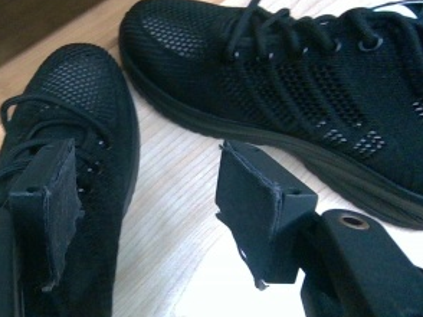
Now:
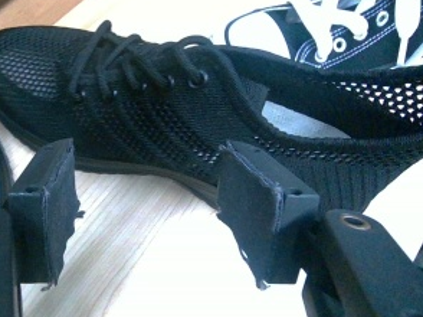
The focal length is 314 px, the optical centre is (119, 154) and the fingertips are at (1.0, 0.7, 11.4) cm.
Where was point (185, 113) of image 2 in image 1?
[345, 76]
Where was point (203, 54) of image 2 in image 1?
[381, 18]
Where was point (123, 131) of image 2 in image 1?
[268, 93]
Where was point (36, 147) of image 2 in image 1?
[161, 105]
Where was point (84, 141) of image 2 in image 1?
[221, 101]
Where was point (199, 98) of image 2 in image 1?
[366, 61]
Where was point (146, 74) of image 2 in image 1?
[312, 37]
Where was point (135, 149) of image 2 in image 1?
[279, 115]
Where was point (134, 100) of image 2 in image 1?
[290, 62]
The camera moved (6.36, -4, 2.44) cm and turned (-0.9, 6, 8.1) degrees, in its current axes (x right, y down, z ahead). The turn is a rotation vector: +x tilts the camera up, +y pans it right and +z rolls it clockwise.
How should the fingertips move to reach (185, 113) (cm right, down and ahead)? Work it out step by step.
Same point in image 1: (345, 76)
Lens distortion: small
With the camera's turn undone = (345, 76) rotated by (0.9, -6, -8.1) degrees = (287, 49)
Parallax in x = 287 - 185 = 102 px
Pixels from centre = 287 - 119 = 168 px
Depth = (focal length * move right - pixels from centre * move ahead) / parallax = (314 * 6.36 - 168 * 2.44) / 102 = (1997.04 - 409.92) / 102 = 1587.12 / 102 = 15.6 cm
Right of the camera = (x - centre x) * depth / focal length = (185 - 119) * 15.6 / 314 = 3.3 cm
Down from the camera = (y - centre y) * depth / focal length = (113 - 154) * 15.6 / 314 = -2.0 cm
Offset = (right, down, depth) - fingertips = (3.3, -2.0, 15.6) - (1.0, 0.7, 11.4) = (2.3, -2.7, 4.2) cm
Between the fingers? no
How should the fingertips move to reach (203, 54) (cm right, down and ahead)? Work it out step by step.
Same point in image 1: (381, 18)
Lens distortion: small
With the camera's turn undone = (381, 18) rotated by (0.9, -6, -8.1) degrees = (311, -9)
Parallax in x = 311 - 203 = 108 px
Pixels from centre = 311 - 119 = 192 px
Depth = (focal length * move right - pixels from centre * move ahead) / parallax = (314 * 6.36 - 192 * 2.44) / 108 = (1997.04 - 468.48) / 108 = 1528.56 / 108 = 14.2 cm
Right of the camera = (x - centre x) * depth / focal length = (203 - 119) * 14.2 / 314 = 3.8 cm
Down from the camera = (y - centre y) * depth / focal length = (54 - 154) * 14.2 / 314 = -4.5 cm
Offset = (right, down, depth) - fingertips = (3.8, -4.5, 14.2) - (1.0, 0.7, 11.4) = (2.8, -5.2, 2.8) cm
Between the fingers? no
